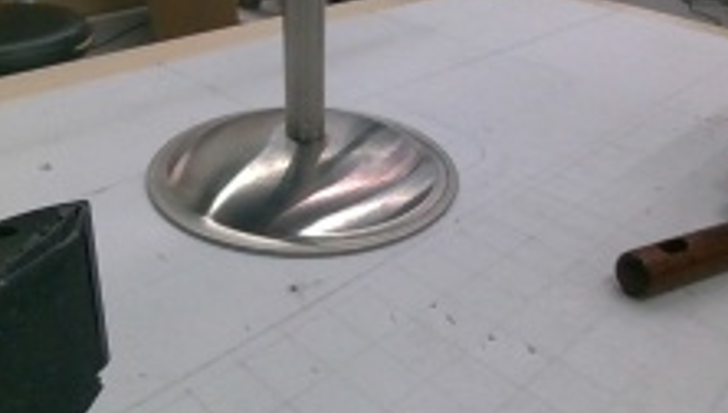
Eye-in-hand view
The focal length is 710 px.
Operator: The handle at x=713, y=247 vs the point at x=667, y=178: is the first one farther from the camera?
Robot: nope
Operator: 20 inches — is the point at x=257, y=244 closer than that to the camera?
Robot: yep
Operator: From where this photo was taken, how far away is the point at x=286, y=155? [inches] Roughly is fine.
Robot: Approximately 14 inches.
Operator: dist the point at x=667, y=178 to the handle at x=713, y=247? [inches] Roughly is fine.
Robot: Roughly 4 inches in a straight line.
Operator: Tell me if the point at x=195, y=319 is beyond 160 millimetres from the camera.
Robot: yep
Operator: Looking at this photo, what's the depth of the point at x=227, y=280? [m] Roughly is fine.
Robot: 0.28 metres or so.
